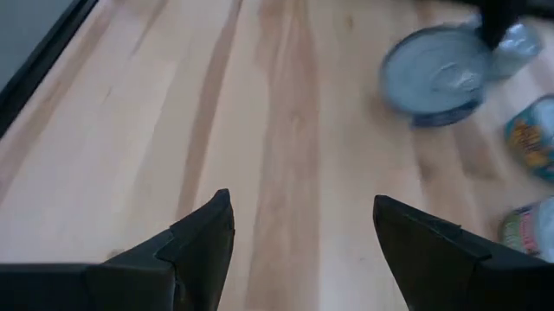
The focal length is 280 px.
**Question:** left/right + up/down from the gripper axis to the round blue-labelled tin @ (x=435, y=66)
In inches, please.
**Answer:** 4.4 right, 1.8 up

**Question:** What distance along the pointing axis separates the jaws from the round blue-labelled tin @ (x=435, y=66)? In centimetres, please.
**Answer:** 13.8

